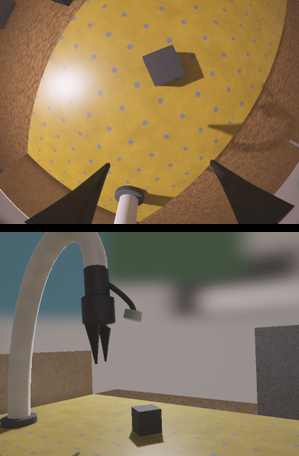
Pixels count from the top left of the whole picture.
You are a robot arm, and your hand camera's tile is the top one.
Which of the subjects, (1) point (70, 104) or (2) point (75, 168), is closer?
(1) point (70, 104)

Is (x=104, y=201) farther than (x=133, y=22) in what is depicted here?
Yes

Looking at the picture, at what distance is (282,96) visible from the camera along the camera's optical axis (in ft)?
3.85

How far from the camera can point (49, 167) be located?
1.039 feet

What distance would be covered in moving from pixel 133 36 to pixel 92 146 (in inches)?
10.73

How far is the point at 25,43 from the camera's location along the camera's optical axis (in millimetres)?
1001

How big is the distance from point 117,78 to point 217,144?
0.29 metres

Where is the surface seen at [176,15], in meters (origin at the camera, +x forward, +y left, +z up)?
(0.219, -0.058, 0.214)

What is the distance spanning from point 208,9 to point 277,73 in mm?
1935

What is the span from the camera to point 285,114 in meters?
1.24

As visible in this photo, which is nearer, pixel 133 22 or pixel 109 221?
pixel 133 22

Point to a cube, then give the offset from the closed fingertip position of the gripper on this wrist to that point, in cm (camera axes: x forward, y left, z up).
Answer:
[163,65], offset (8.1, -1.1, 12.7)

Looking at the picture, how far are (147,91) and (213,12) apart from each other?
0.850 ft

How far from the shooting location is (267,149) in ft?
4.51

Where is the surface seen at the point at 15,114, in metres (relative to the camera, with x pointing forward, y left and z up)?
(1.247, 2.210, -0.042)

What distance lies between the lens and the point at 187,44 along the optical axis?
0.24 meters

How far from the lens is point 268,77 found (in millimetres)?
1121

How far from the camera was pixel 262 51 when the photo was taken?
0.23m
